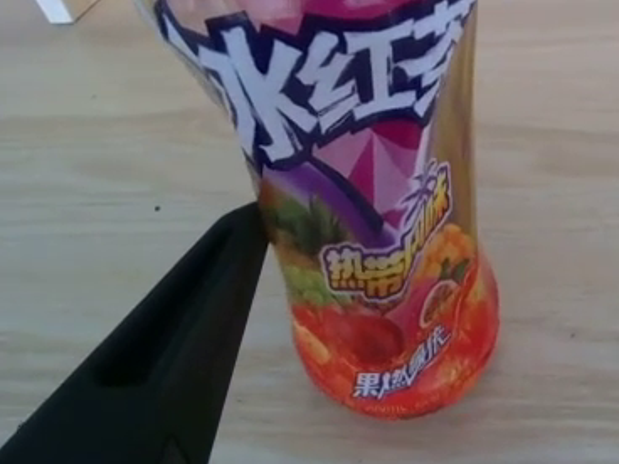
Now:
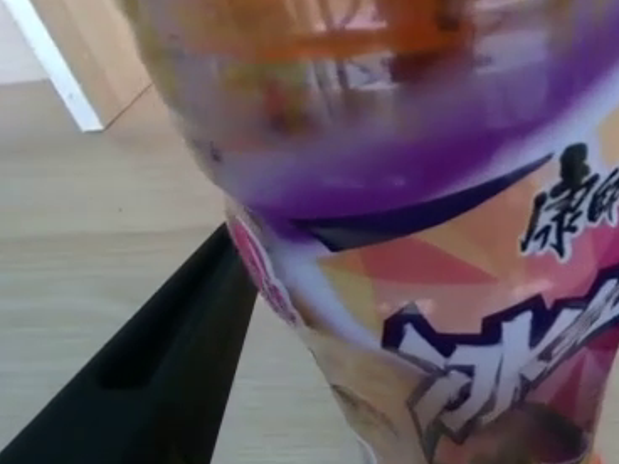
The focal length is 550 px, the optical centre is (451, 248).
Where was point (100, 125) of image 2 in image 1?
[69, 18]
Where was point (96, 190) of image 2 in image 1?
[69, 79]
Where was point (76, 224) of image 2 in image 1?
[50, 109]
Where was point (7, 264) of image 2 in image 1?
out of view
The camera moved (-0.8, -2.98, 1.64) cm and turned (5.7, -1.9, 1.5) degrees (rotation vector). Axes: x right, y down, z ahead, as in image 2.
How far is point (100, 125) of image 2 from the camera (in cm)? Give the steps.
In image 1: (69, 18)
Lens distortion: too large to triangulate
Depth by eye ~ 40.1 cm
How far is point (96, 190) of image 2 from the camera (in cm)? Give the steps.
In image 1: (69, 79)
Lens distortion: too large to triangulate
Depth by eye ~ 34.2 cm
